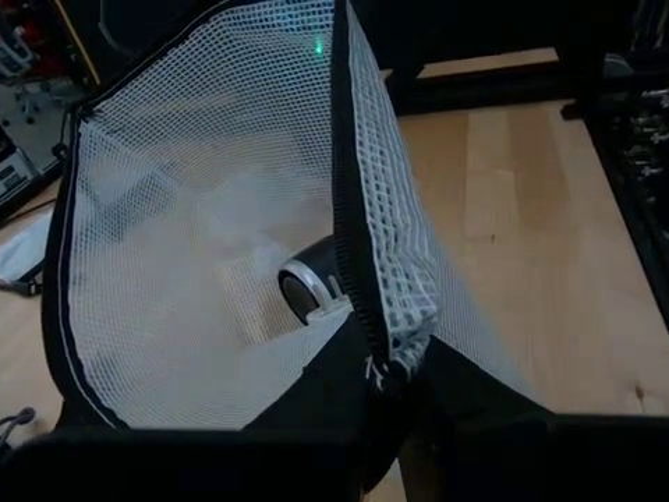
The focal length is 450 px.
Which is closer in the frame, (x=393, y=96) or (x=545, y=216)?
(x=545, y=216)

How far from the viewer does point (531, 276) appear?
32.8 cm

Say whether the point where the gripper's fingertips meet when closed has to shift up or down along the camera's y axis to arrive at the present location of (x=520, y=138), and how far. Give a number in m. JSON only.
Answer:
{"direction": "up", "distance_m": 0.140}

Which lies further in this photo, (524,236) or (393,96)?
(393,96)

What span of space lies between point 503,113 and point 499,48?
0.623ft

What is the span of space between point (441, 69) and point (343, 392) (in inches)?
27.21

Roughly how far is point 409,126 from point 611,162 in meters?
0.23

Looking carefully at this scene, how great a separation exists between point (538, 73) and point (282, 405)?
2.072 feet

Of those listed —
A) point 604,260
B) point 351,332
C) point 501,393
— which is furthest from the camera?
point 604,260

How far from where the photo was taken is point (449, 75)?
626mm

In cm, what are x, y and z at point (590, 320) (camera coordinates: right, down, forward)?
(16.3, 4.4, 28.9)

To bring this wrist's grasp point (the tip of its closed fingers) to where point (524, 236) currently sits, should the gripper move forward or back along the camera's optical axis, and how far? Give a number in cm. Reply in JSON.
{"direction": "forward", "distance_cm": 25.4}

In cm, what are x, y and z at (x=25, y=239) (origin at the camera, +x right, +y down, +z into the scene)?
(-36.3, -1.4, 51.9)

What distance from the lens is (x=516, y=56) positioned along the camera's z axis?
65.4 centimetres

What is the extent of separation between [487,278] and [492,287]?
0.01 meters

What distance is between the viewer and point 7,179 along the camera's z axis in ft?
10.53

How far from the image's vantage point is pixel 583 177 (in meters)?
0.41

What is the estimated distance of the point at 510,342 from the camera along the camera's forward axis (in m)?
0.29

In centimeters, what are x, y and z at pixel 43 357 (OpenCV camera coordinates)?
(-24.4, 9.0, 37.1)

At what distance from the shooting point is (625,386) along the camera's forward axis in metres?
0.25

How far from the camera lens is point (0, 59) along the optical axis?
13.633 feet

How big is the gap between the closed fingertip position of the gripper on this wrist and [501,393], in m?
0.05

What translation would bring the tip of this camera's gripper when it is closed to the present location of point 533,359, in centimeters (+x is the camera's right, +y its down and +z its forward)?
(11.3, 4.6, 16.6)

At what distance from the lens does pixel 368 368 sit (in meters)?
0.07

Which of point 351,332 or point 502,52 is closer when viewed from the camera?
point 351,332

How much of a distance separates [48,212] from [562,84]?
2.209 ft

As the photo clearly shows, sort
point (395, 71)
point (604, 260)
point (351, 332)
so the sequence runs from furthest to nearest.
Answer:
point (395, 71)
point (604, 260)
point (351, 332)
